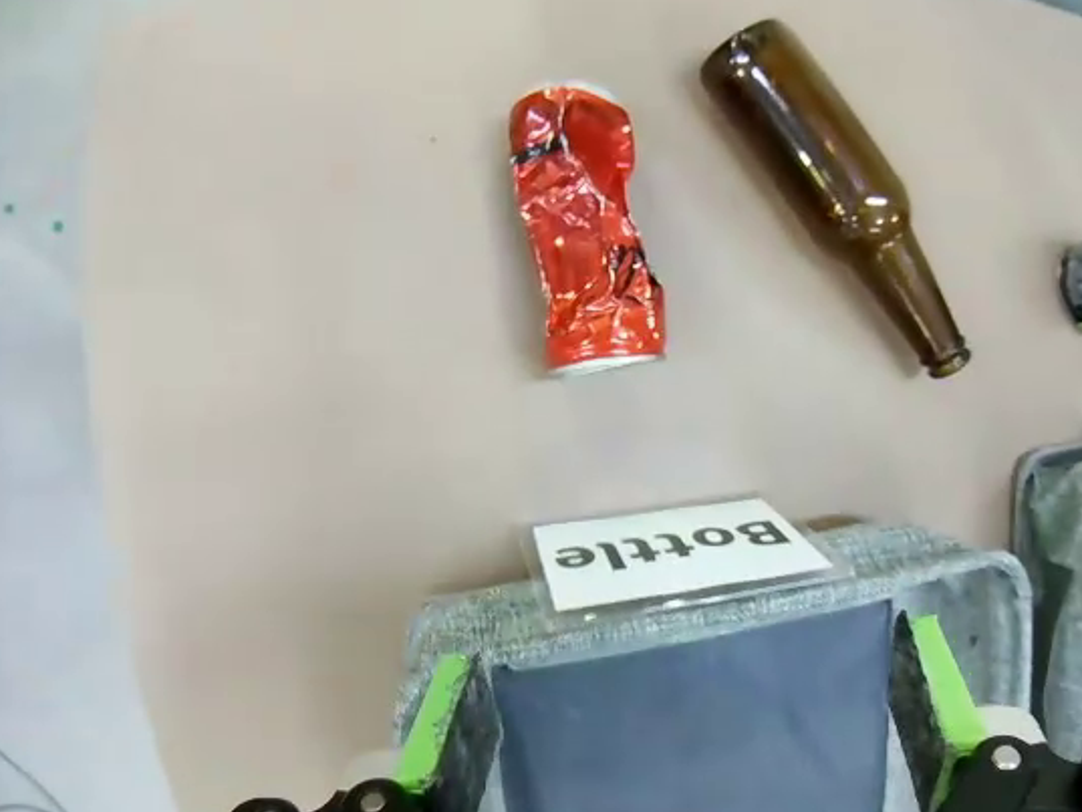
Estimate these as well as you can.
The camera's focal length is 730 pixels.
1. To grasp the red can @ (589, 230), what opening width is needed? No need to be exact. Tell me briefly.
The span of the red can @ (589, 230) from edge to edge is 4 centimeters.
